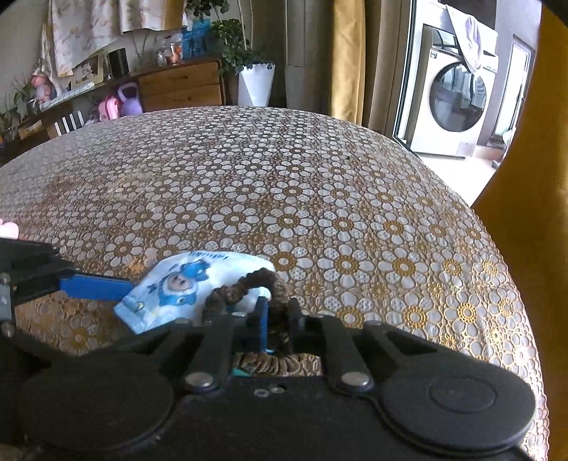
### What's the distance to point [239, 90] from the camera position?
~1.402 m

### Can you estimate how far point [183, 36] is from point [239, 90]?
~0.564 m

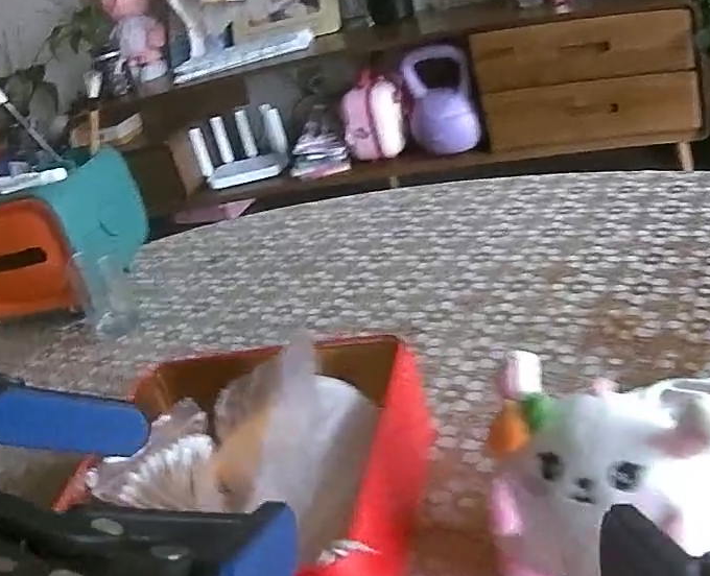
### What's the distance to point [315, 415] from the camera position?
~0.421 m

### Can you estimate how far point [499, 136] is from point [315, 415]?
~1.471 m

